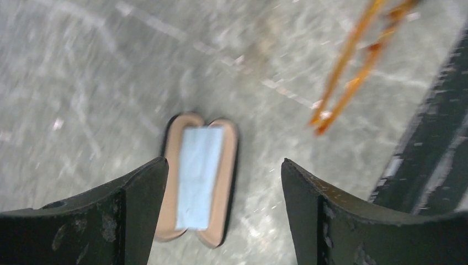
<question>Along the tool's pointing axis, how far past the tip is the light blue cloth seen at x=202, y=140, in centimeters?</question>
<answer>10.8cm</answer>
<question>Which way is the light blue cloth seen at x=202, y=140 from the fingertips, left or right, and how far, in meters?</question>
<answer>left: 0.035m</answer>
